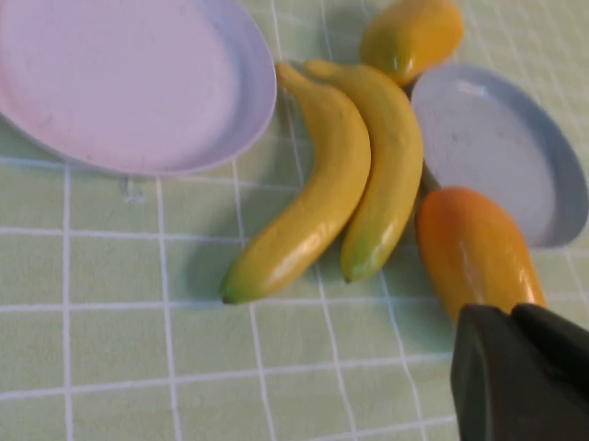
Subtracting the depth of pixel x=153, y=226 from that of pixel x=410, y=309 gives 5.2 cm.
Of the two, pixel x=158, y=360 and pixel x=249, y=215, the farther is pixel x=249, y=215.
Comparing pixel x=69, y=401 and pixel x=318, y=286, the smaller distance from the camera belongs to pixel x=69, y=401.
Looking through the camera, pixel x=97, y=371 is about 25.9 cm away.
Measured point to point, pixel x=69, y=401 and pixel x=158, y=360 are 4.3 cm apart.
